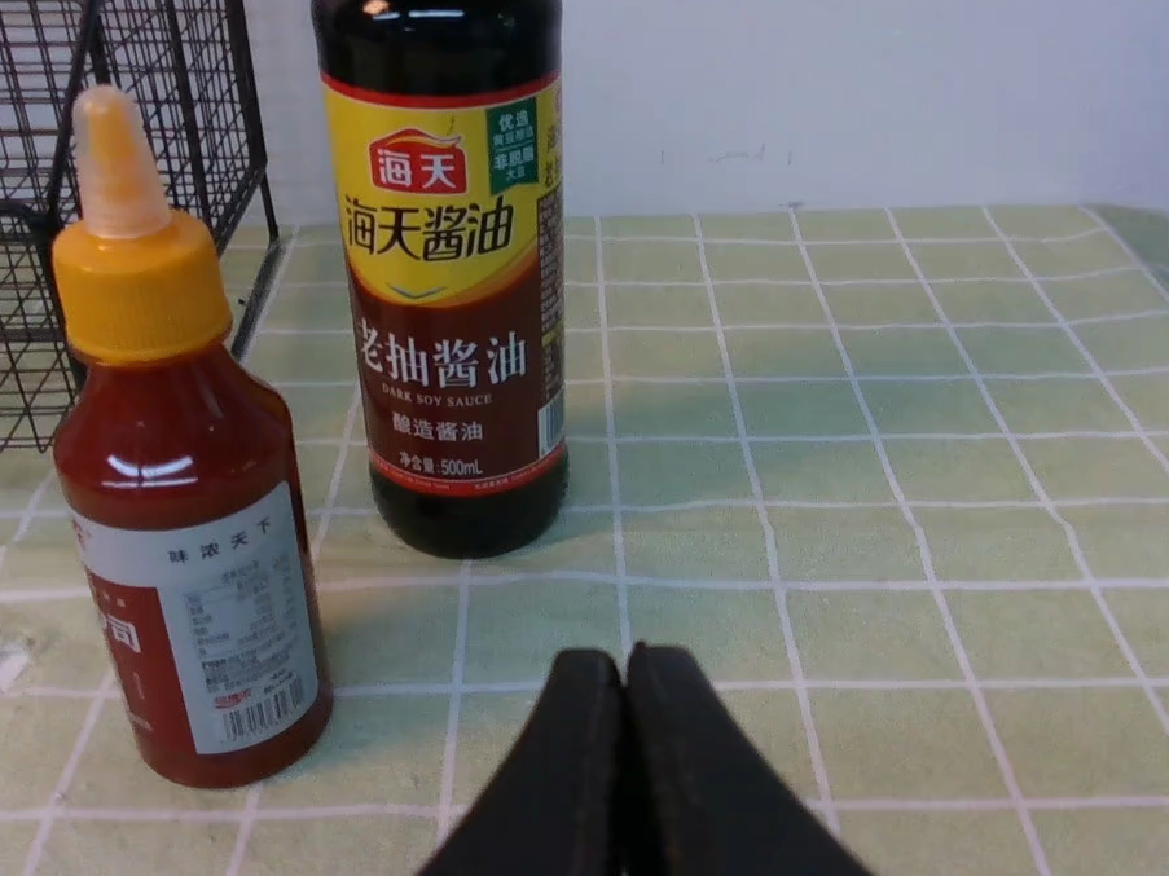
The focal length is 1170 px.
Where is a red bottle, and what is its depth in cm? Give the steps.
Pixel: (178, 438)
Edge pixels: (57, 468), (285, 403)
Span in the image = √((285 - 57)² + (468 - 403)²) = 237 px
True span ≈ 5.0 cm
Distance = focal length · true span / span in the image = 1170 · 5.0 / 237 = 24.7 cm
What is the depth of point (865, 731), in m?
0.322
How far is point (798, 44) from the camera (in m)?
0.553
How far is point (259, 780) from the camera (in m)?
0.309
